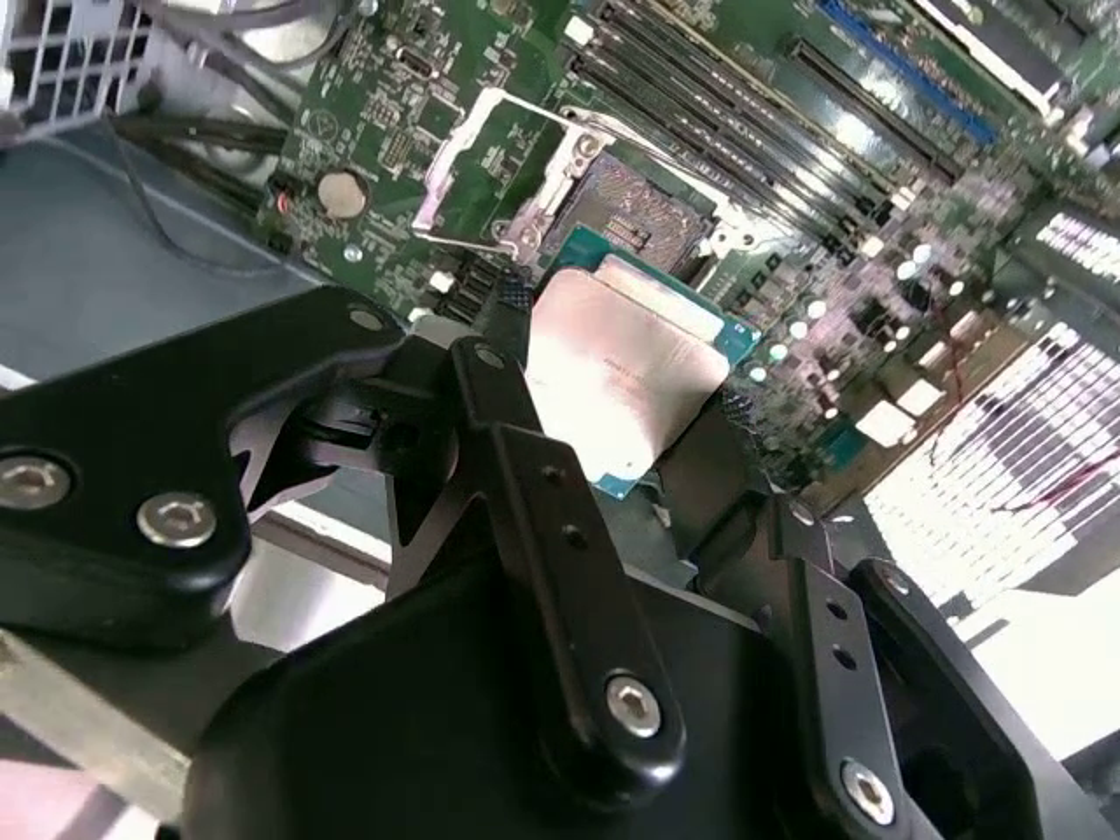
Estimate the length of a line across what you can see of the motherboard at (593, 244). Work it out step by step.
Real size ≈ 32.0 cm
Endpoints: (286, 244), (1005, 244)
Size in the image = 1005 − 286 = 719 px
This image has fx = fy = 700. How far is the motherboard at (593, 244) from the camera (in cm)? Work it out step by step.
Distance from the camera = focal length × real size / size in the image = 700 × 32.0 / 719 = 31.2 cm
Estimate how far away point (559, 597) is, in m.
0.07
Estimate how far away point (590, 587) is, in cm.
7.2
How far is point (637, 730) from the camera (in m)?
0.06
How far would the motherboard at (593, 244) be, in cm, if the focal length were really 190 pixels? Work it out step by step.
Distance from the camera = focal length × real size / size in the image = 190 × 32.0 / 719 = 8.5 cm
